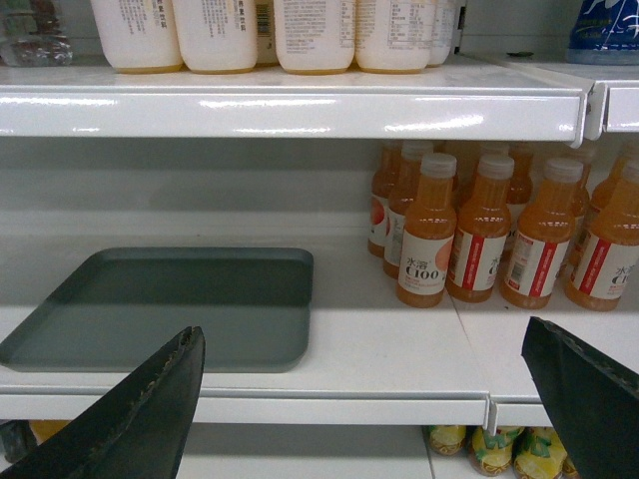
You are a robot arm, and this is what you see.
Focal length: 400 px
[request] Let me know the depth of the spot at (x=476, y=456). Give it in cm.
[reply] 62.1 cm.
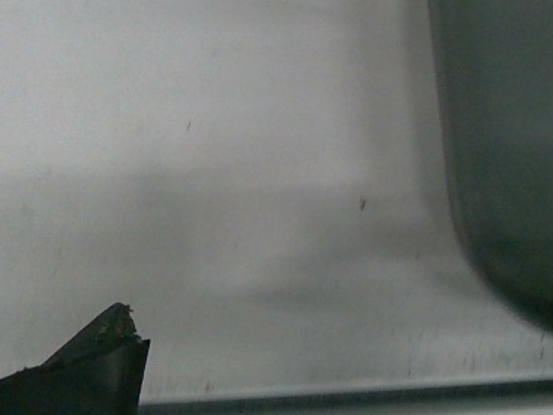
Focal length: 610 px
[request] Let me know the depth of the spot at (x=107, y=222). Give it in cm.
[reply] 15.0 cm.
